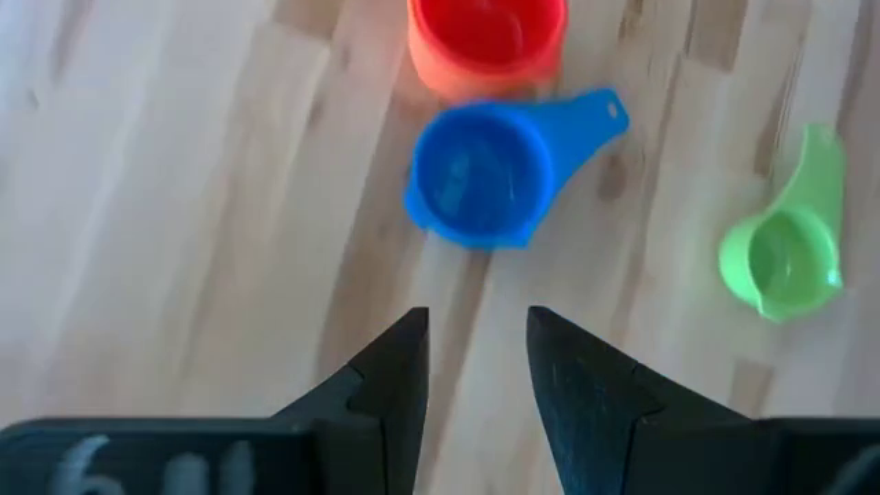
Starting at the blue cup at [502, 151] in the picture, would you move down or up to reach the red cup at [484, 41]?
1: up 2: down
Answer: 1
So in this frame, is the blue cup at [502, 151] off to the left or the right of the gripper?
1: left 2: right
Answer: 2
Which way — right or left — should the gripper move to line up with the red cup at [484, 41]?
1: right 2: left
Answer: 1
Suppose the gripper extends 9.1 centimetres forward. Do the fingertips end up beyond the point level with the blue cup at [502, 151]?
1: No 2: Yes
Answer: 1
